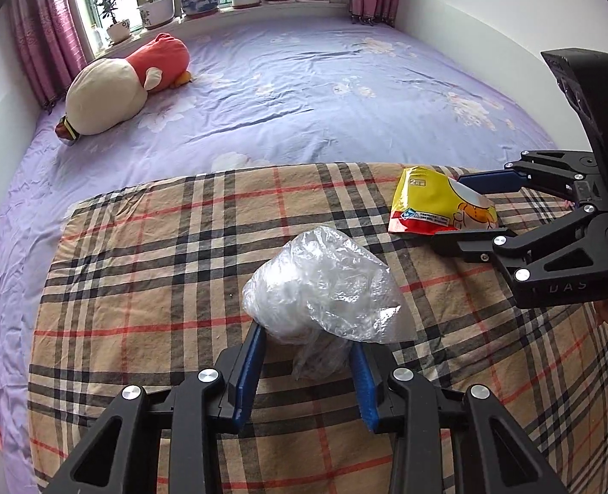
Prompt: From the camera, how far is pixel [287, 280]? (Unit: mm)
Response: Roughly 99 mm.

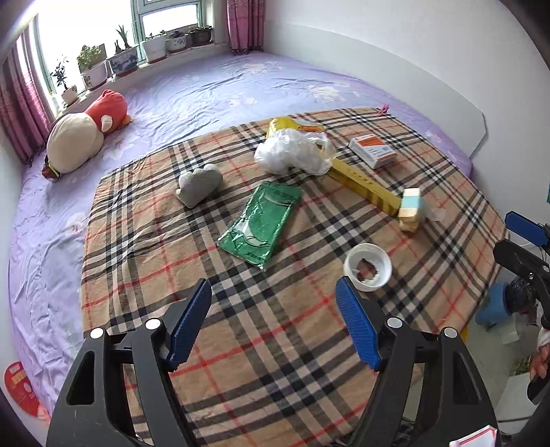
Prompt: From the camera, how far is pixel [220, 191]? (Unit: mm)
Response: Roughly 215 mm.

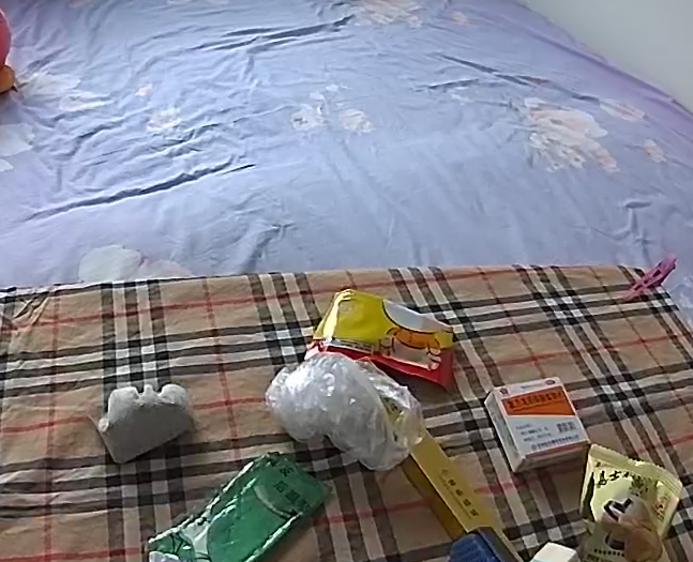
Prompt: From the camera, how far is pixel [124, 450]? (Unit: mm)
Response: Roughly 320 mm.

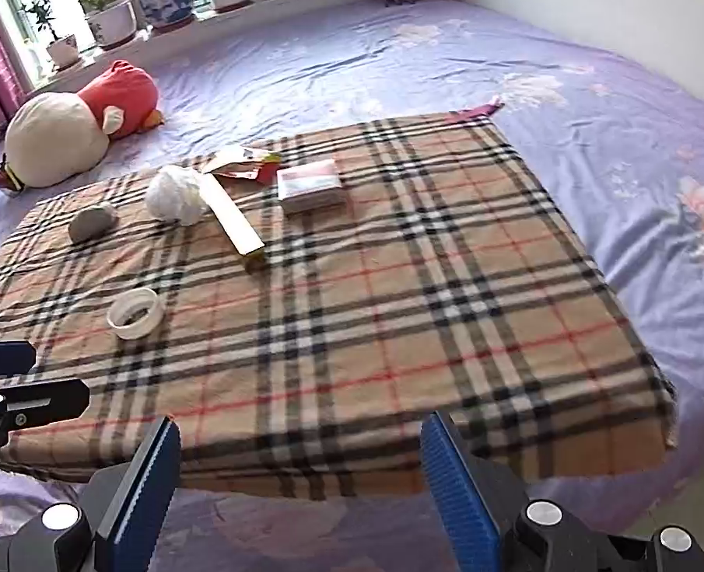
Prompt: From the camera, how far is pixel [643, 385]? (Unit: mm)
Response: Roughly 210 mm.

